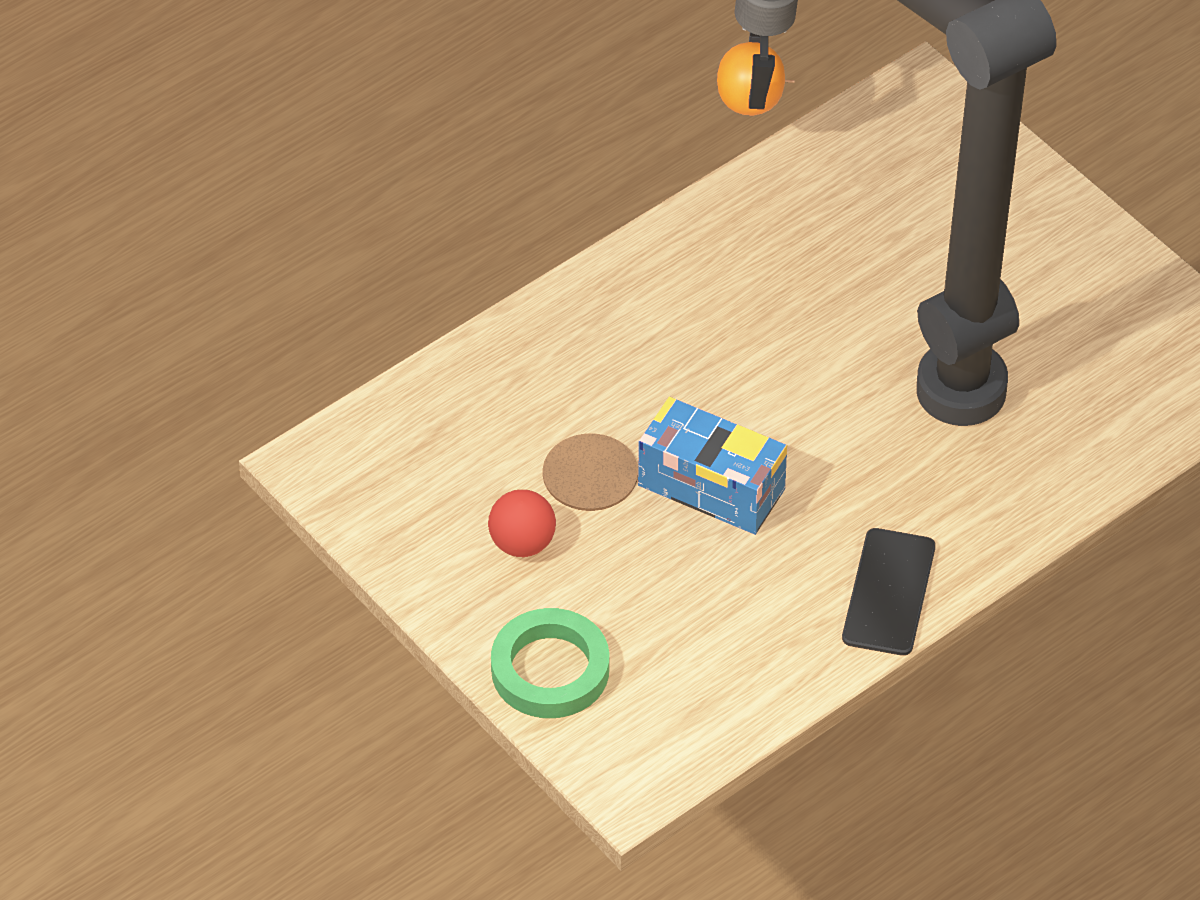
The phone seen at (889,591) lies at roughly 438 centimetres from the camera.
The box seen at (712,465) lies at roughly 439 centimetres from the camera.
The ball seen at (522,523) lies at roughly 437 centimetres from the camera.
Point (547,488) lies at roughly 447 centimetres from the camera.
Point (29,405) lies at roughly 569 centimetres from the camera.
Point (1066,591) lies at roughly 550 centimetres from the camera.
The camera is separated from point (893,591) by 438 centimetres.
